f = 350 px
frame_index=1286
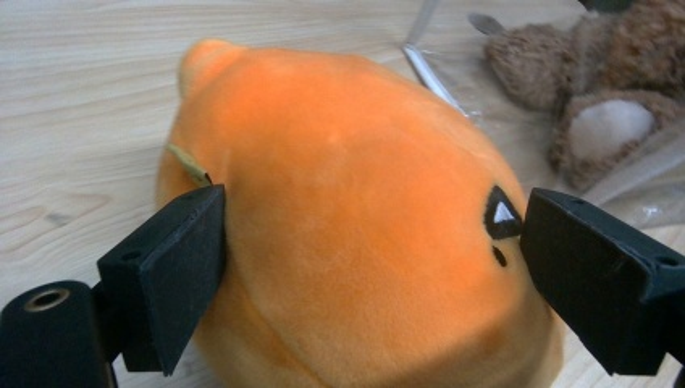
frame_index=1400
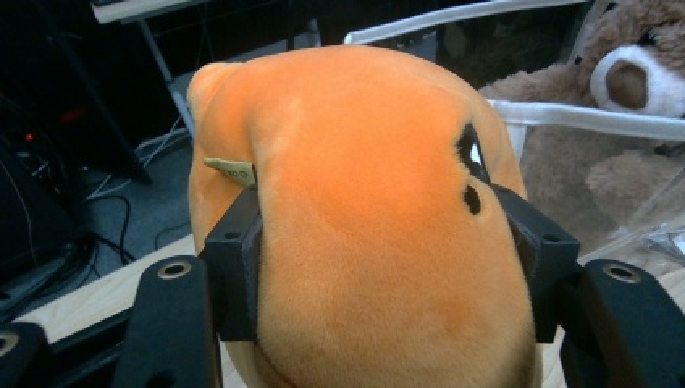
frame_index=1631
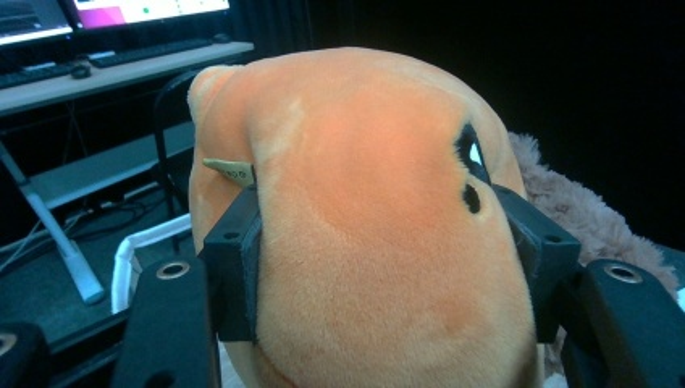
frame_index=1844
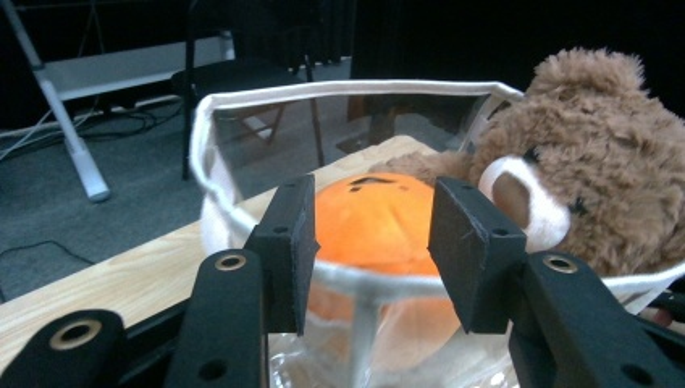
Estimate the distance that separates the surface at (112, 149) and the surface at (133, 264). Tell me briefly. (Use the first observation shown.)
About 15.5 centimeters apart.

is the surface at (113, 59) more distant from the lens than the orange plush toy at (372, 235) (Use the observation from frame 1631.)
yes

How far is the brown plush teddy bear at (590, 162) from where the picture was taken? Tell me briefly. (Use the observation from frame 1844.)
Estimated at 18.6 centimeters.

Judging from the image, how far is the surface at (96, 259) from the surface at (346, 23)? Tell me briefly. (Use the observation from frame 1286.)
Roughly 26.9 centimeters in a straight line.

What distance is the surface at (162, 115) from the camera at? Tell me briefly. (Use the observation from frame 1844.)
The surface at (162, 115) sits about 183.8 centimeters away.

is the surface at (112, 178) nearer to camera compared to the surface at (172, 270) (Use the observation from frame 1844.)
no

